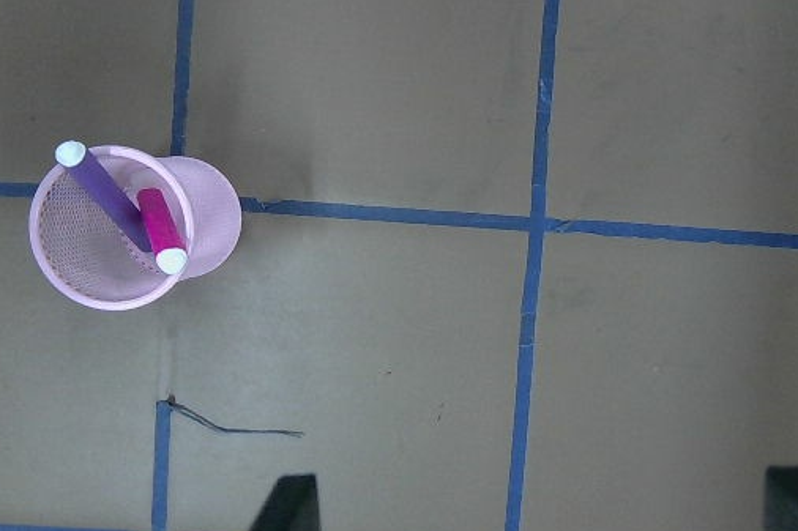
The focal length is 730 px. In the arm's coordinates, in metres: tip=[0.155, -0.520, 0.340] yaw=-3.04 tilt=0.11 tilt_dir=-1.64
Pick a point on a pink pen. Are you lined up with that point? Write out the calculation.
Pink pen: at (166, 240)
Going straight down, the gripper lands at: (493, 308)
Gap right in the image: about -0.178 m
Gap up in the image: about 0.054 m
Image right, in the arm's axes = (cos(yaw), sin(yaw)) = (cos(-3.04), sin(-3.04)) = (-0.995, -0.101)
Image up, in the arm's axes = (-sin(yaw), cos(yaw)) = (0.101, -0.995)
Move = gap right * image right + gap up * image up = -0.178 * (-0.995, -0.101) + 0.054 * (0.101, -0.995) = (0.183, -0.036) m
Goal = tip + move = (0.155, -0.520) + (0.183, -0.036) = (0.338, -0.556) m
Distance to move = sqrt(0.183^2 + (-0.036)^2) = 0.187 m
Lined up (within 0.02 m)? 0.187 >= 0.02, so no
